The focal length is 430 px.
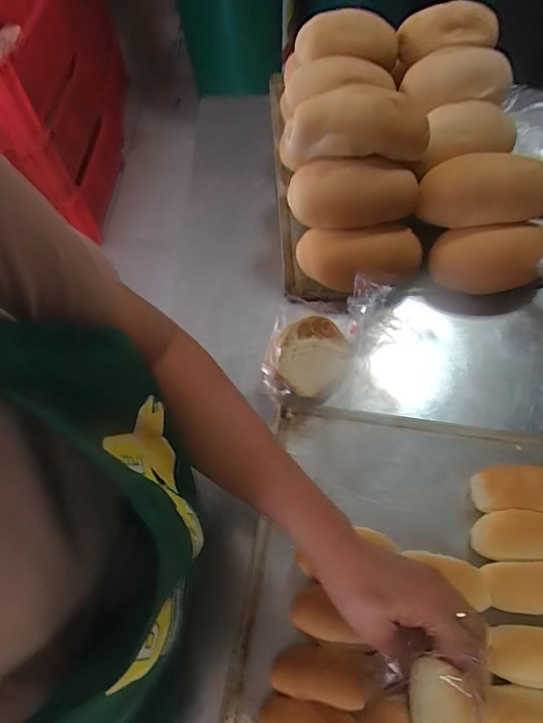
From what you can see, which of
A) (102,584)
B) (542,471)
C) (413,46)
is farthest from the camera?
(413,46)

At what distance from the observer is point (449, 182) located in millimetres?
503

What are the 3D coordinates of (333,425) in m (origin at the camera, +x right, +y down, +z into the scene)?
(0.066, 0.071, 0.443)

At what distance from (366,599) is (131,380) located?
204 millimetres

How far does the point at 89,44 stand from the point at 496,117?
136.9cm

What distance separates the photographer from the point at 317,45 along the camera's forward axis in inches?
25.94

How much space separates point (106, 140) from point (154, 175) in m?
0.225

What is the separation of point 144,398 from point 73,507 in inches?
3.22

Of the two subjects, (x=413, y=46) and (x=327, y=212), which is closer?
(x=327, y=212)

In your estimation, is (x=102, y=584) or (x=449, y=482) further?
(x=449, y=482)

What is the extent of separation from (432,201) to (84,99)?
1445 millimetres

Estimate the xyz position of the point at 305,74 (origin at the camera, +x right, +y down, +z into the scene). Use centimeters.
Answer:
(4.6, -35.7, 62.7)

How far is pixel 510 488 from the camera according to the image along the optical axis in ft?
1.219

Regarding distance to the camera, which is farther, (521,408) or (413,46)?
(413,46)

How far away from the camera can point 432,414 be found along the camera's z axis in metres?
0.450

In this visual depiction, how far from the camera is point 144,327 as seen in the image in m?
0.302

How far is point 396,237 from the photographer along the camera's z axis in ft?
1.631

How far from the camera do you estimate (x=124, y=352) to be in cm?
25.4

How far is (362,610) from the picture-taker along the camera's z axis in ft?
0.850

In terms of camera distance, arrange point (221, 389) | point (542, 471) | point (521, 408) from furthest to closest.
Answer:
1. point (521, 408)
2. point (542, 471)
3. point (221, 389)

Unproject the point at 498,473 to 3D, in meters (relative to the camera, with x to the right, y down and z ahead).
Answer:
(0.216, 0.109, 0.384)

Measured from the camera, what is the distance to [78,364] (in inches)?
8.33

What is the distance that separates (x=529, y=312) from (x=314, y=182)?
292 mm
